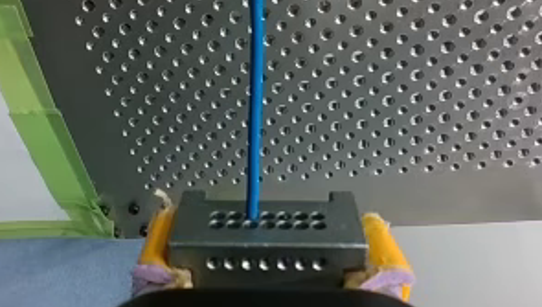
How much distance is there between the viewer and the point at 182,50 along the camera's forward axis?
39.8 centimetres

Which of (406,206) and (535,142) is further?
(406,206)

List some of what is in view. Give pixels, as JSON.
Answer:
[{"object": "blue cable", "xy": [256, 61]}, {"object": "grey perforated connector", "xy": [265, 234]}]

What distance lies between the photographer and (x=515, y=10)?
365 millimetres

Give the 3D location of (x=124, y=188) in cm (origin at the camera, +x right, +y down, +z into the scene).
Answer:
(-13.1, 3.1, 49.3)

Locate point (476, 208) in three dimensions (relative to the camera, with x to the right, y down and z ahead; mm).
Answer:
(175, 47, 477)

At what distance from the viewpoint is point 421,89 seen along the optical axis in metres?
0.403

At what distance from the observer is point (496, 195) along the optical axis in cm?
46.6

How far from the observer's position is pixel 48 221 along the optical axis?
541 millimetres

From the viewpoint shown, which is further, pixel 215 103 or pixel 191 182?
pixel 191 182

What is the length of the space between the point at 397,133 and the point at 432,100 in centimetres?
3.8

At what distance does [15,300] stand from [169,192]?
0.939 feet

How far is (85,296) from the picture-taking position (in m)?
0.639

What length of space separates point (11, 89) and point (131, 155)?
0.346 feet

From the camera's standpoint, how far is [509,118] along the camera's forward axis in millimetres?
415

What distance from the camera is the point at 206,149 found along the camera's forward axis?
0.456 m

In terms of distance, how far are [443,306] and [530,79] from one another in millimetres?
272
